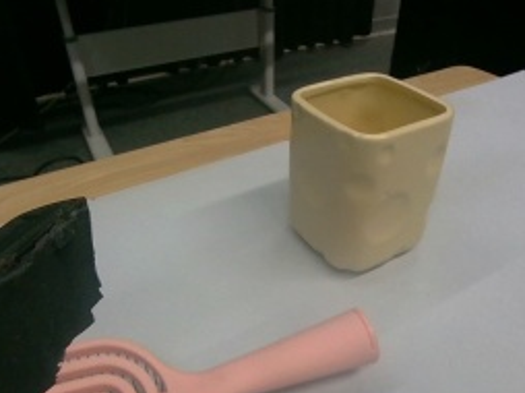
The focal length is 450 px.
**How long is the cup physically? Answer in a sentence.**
Lengthwise, the cup comes in at around 138 millimetres.

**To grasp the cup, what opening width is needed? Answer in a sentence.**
Edge to edge, the cup spans 98 millimetres.

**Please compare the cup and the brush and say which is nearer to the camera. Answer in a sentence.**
Of the cup and the brush, the shallower in depth is the brush.

